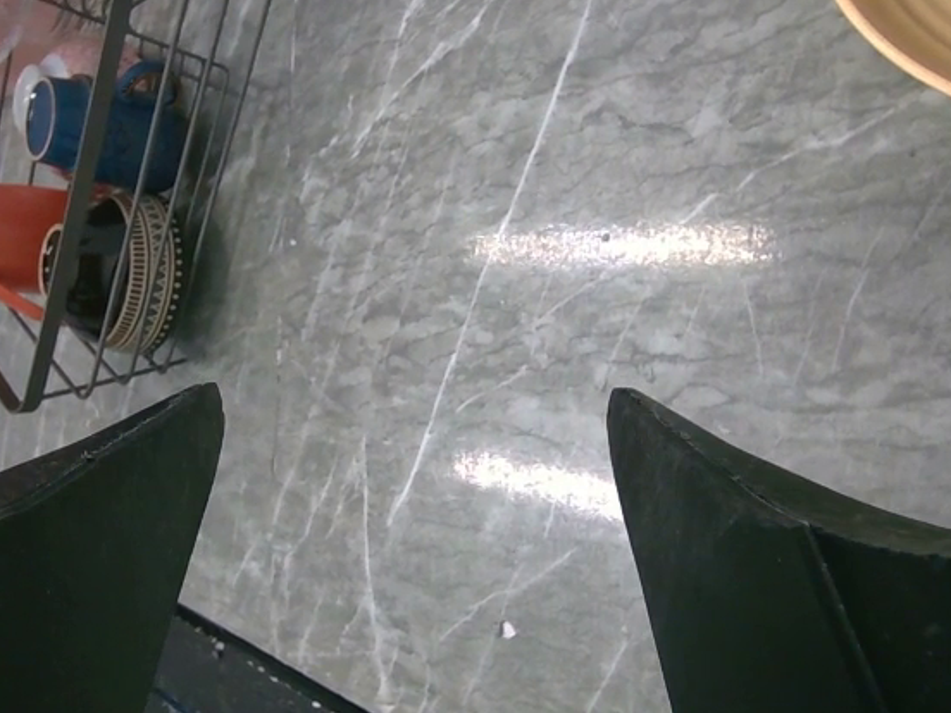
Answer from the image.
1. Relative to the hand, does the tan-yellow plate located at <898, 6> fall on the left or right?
right
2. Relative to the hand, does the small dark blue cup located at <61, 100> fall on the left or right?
left
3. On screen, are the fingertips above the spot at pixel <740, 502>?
yes
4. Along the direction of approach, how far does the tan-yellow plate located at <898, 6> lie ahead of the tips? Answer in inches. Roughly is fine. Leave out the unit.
5
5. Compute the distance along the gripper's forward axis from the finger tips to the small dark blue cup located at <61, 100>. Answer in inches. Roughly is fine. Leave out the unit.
10
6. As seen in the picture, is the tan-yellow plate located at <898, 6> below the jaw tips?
no
